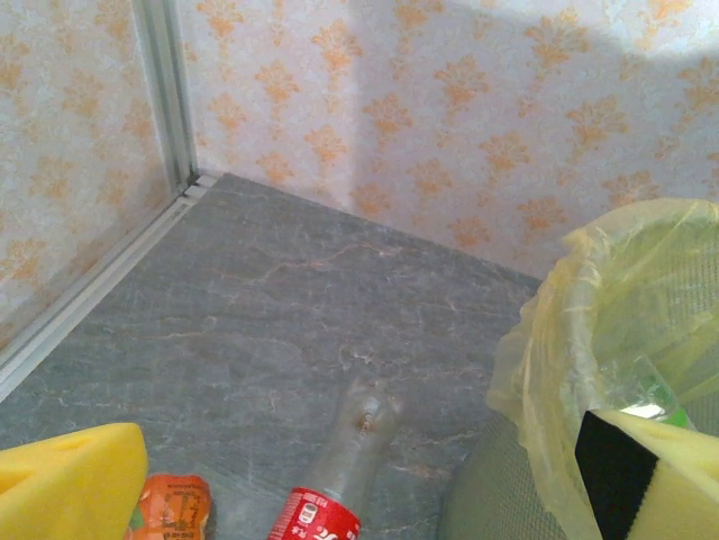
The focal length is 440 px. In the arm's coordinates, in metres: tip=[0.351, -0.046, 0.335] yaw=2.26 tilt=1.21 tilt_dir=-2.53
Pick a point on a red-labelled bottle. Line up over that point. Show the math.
Red-labelled bottle: pixel (337, 483)
Spot straight below the gripper: below the image
Offset right in the image ~ 0.030 m
Offset up in the image ~ 0.075 m
Image right, in the arm's axes = (cos(yaw), sin(yaw)) = (cos(2.26), sin(2.26)) = (-0.636, 0.772)
Image up, in the arm's axes = (-sin(yaw), cos(yaw)) = (-0.772, -0.636)
Move = offset right * image right + offset up * image up = 0.030 * (-0.636, 0.772) + 0.075 * (-0.772, -0.636) = (-0.077, -0.025) m
New position = tip + move = (0.351, -0.046) + (-0.077, -0.025) = (0.274, -0.071) m
Length of the move = sqrt((-0.077)**2 + (-0.025)**2) = 0.081 m
Lined up already (within 0.02 m)? 0.081 >= 0.02, so no
